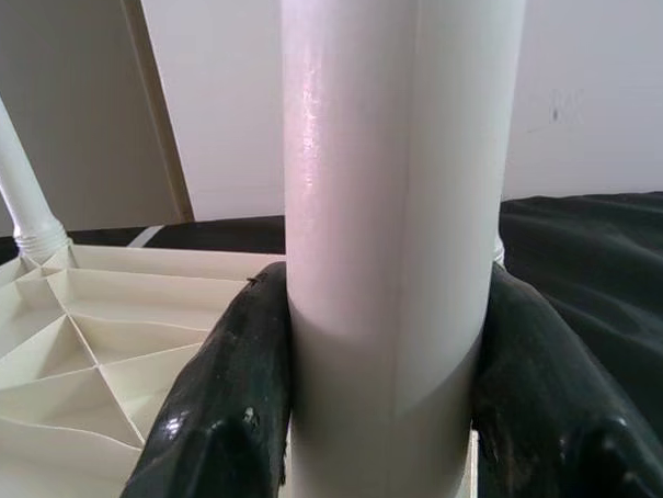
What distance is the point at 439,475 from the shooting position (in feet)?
0.252

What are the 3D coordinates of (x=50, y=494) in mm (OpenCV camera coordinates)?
(-151, 132, 246)

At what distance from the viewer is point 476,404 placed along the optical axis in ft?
0.234

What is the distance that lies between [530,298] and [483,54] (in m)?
0.038

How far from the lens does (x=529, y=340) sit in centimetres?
6.3

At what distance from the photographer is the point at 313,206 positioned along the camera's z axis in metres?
0.066

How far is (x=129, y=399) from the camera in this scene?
291 millimetres

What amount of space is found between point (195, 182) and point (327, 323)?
2.122 ft

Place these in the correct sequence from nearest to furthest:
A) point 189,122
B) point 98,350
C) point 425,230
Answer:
point 425,230, point 98,350, point 189,122

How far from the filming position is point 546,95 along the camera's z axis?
540 millimetres

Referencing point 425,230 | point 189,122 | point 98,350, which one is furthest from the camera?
point 189,122

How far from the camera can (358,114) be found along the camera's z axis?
6.0 cm

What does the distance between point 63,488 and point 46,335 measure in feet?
0.497

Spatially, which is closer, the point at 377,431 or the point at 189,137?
the point at 377,431

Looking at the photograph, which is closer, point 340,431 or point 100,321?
point 340,431

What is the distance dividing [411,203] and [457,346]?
24 millimetres

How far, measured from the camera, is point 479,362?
0.073 meters

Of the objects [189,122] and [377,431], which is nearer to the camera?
[377,431]

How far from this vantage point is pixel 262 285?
0.076m

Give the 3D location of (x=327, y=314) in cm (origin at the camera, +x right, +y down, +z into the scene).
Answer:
(-0.1, 1.0, 6.8)

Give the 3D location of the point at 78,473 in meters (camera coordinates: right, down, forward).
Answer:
(-0.142, 0.125, 0.253)

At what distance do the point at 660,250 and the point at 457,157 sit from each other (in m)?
0.505

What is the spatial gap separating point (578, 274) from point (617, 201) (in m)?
0.205
